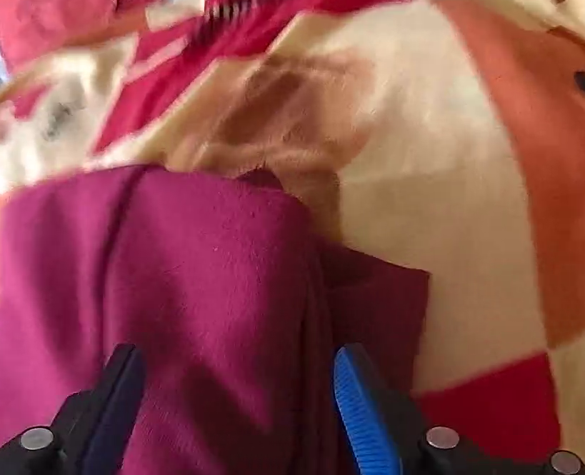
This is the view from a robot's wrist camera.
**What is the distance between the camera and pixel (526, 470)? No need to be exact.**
3 in

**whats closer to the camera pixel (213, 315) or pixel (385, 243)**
pixel (213, 315)

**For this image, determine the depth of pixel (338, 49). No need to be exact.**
10 in

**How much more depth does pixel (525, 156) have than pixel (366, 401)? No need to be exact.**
4 in

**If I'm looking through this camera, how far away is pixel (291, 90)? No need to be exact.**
9 in

